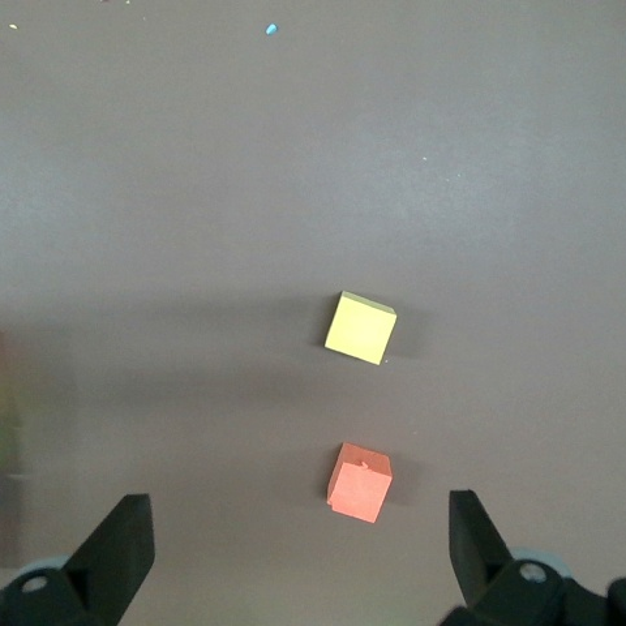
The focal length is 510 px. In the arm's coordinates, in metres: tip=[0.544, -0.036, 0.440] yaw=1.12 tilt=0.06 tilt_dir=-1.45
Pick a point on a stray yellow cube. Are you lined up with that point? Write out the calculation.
Stray yellow cube: at (363, 322)
Where the gripper would land: (339, 318)
Error right in the image ~ 0.025 m
Error up in the image ~ -0.006 m
Image right, in the arm's axes = (cos(yaw), sin(yaw)) = (cos(1.12), sin(1.12)) = (0.436, 0.900)
Image up, in the arm's axes = (-sin(yaw), cos(yaw)) = (-0.900, 0.436)
Move = error right * image right + error up * image up = 0.025 * (0.436, 0.900) + (-0.006) * (-0.900, 0.436) = (0.016, 0.020) m
Goal = tip + move = (0.544, -0.036) + (0.016, 0.020) = (0.560, -0.016) m
Distance to move = sqrt(0.016**2 + 0.020**2) = 0.026 m
Lined up (within 0.02 m)? 0.026 >= 0.02, so no
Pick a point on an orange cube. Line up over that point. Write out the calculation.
Orange cube: at (363, 476)
Where the gripper would land: (339, 318)
Error right in the image ~ 0.024 m
Error up in the image ~ -0.182 m
Image right, in the arm's axes = (cos(yaw), sin(yaw)) = (cos(1.12), sin(1.12)) = (0.436, 0.900)
Image up, in the arm's axes = (-sin(yaw), cos(yaw)) = (-0.900, 0.436)
Move = error right * image right + error up * image up = 0.024 * (0.436, 0.900) + (-0.182) * (-0.900, 0.436) = (0.174, -0.058) m
Goal = tip + move = (0.544, -0.036) + (0.174, -0.058) = (0.718, -0.094) m
Distance to move = sqrt(0.174**2 + (-0.058)**2) = 0.183 m
Already lined up (within 0.02 m)? 0.183 >= 0.02, so no
